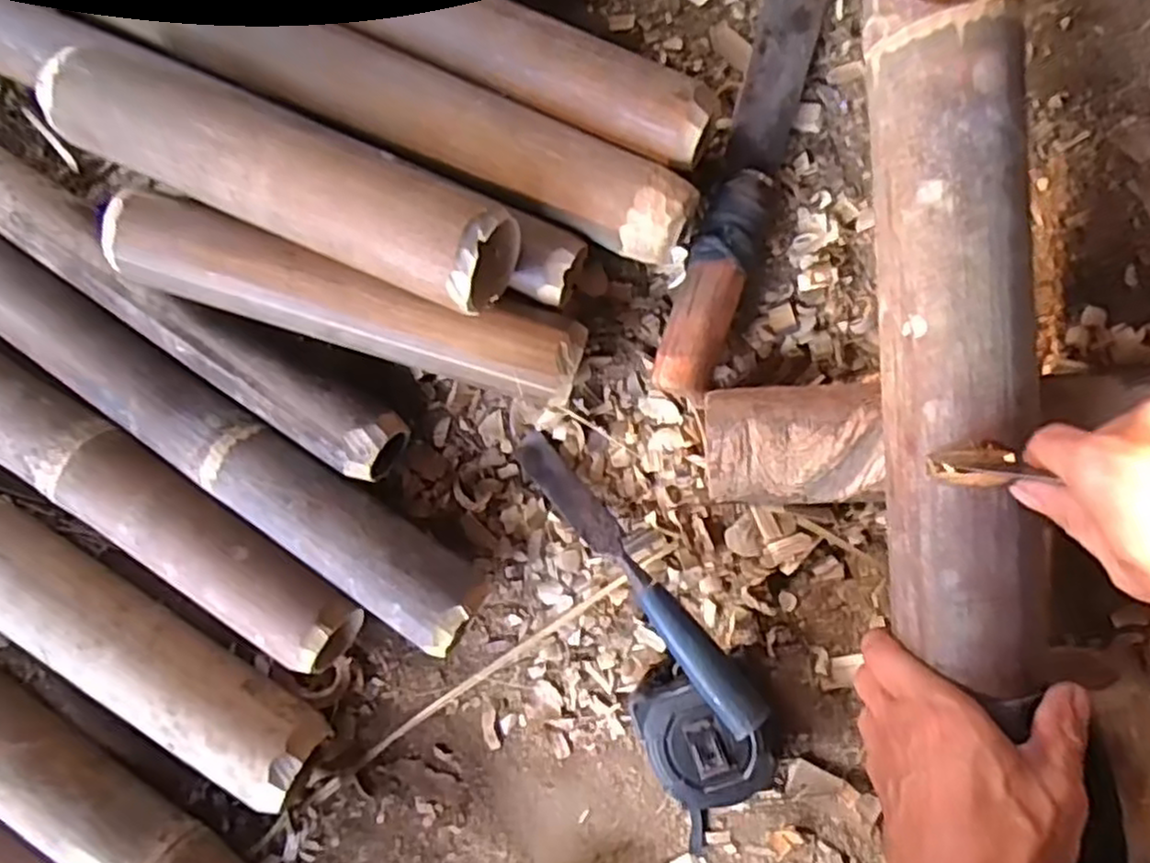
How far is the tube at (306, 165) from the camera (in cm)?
42.1
